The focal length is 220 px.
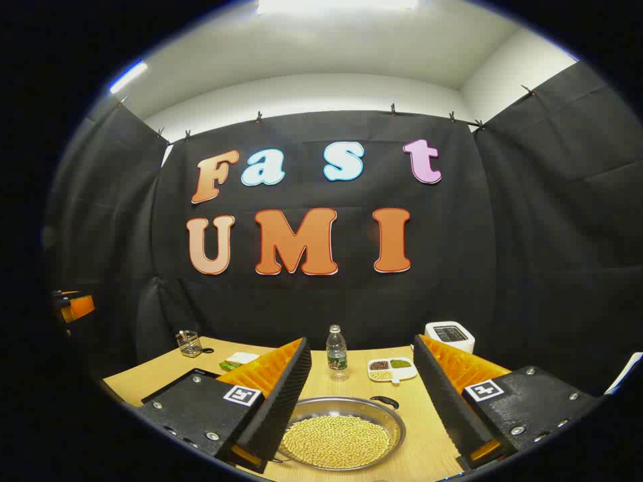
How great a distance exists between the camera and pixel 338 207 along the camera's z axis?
3.373ft

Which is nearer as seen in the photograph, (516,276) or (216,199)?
(516,276)

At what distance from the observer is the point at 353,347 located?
86.9cm

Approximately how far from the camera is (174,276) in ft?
3.45

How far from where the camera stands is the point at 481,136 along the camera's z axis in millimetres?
1045

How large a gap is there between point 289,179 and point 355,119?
0.64 metres

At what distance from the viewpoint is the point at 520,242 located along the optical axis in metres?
0.75

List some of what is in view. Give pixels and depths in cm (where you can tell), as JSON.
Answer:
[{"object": "white appliance", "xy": [449, 332], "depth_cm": 49.0}, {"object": "small black handle", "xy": [386, 400], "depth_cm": 39.2}, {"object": "water bottle", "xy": [336, 348]}]

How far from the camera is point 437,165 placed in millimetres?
1033

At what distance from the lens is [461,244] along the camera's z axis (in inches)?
36.43

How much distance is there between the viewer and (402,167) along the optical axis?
3.357ft

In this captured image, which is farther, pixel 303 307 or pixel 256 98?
pixel 256 98

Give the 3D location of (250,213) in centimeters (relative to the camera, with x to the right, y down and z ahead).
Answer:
(-37.5, -15.9, 107.4)

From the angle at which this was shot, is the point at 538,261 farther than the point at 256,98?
No

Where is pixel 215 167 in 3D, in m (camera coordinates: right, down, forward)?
(-0.696, -0.526, 1.183)

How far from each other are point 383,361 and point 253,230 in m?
0.88

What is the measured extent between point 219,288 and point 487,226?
149.5 cm

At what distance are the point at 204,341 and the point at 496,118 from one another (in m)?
2.35
